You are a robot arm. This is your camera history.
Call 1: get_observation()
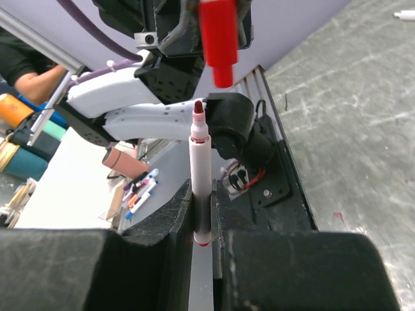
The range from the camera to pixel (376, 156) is 32.0cm.
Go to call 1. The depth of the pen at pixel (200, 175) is 11.2cm.
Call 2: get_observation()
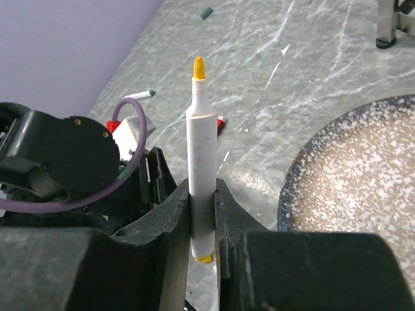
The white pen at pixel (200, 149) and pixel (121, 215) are 20.3cm apart.
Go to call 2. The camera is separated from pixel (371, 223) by 26.2cm.
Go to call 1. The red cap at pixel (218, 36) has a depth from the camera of 9.2cm.
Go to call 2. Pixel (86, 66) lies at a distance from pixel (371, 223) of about 76.0cm.
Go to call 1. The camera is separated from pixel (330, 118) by 40.5cm.
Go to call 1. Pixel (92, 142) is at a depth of 48.3cm.
